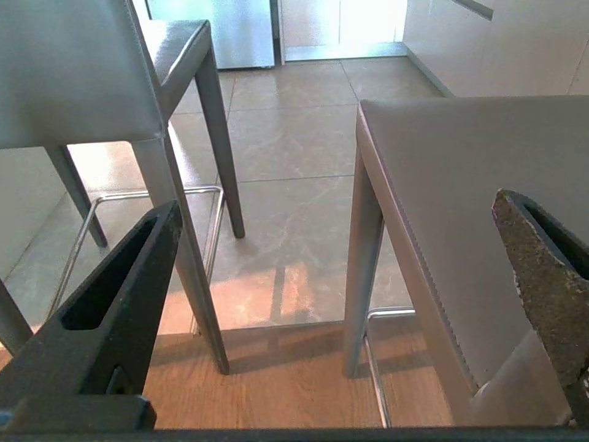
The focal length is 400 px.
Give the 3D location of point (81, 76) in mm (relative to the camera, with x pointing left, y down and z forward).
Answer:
(228, -156, 430)

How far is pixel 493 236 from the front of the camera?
0.281 meters

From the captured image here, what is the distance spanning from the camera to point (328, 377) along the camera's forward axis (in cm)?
80.6

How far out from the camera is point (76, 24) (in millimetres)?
395

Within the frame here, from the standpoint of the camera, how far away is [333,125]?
166.3 cm

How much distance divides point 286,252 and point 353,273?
19.79 inches

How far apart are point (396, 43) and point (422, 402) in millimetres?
2053

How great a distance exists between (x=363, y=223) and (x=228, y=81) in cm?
182.4

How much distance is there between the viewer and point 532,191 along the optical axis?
313 millimetres

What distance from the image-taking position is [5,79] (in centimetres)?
42.9

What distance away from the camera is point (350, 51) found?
7.396 ft

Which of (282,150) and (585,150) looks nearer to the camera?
(585,150)

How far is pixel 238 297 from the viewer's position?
98.6cm

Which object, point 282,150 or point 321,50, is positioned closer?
point 282,150

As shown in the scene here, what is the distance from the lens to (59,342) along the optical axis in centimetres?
7.2

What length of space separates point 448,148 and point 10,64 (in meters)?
0.459

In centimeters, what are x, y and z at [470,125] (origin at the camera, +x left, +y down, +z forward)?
(-18.7, -10.1, 40.4)

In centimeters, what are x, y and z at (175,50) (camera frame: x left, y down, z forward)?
(18.1, -26.3, 60.9)

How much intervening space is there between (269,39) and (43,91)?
1858 millimetres

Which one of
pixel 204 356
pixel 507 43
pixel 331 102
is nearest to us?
pixel 204 356

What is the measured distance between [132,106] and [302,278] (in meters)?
0.665

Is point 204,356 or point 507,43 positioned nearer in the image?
point 204,356

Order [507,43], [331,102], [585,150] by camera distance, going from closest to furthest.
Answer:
[585,150] < [507,43] < [331,102]
